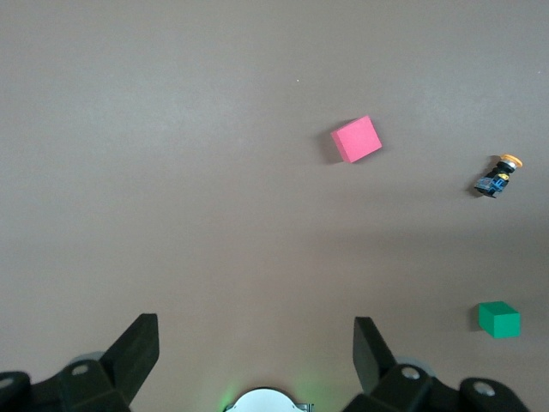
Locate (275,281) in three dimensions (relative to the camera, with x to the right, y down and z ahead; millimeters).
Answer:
(-3, 144, 672)

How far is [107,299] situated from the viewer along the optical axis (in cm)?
68.3

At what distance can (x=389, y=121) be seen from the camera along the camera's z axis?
61.2 centimetres

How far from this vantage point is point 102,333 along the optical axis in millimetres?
698

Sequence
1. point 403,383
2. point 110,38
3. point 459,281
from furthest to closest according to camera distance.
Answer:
point 459,281 → point 110,38 → point 403,383

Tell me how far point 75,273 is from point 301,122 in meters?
0.545

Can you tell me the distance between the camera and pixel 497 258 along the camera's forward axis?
660 mm

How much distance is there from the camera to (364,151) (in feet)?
1.855

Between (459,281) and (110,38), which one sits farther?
(459,281)

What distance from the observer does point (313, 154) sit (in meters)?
0.625

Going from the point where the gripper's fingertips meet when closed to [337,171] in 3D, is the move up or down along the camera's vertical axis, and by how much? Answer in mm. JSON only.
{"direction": "up", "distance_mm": 135}

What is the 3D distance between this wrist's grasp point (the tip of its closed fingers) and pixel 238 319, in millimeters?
555

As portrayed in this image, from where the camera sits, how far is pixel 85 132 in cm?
62.0

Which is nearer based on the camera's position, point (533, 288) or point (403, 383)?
point (403, 383)

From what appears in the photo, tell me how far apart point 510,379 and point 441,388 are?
2.668 feet

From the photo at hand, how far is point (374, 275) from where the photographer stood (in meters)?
0.668

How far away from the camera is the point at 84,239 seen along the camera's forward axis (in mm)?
659

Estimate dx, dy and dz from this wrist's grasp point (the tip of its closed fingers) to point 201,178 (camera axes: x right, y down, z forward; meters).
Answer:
(-0.135, -0.122, 0.471)

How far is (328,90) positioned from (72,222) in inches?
21.89

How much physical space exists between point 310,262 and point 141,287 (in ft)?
1.144

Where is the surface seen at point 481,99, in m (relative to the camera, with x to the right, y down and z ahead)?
(0.374, -0.202, 0.603)

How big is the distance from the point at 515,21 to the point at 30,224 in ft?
3.210

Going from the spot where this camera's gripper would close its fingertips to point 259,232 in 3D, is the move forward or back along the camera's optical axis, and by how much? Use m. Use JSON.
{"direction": "forward", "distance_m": 0.489}

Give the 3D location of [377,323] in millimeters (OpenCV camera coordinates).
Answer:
(209, 236, 688)

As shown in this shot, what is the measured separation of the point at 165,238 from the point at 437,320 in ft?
1.907

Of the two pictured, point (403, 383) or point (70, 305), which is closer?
point (403, 383)

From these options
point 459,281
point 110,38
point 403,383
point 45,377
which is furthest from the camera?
point 45,377
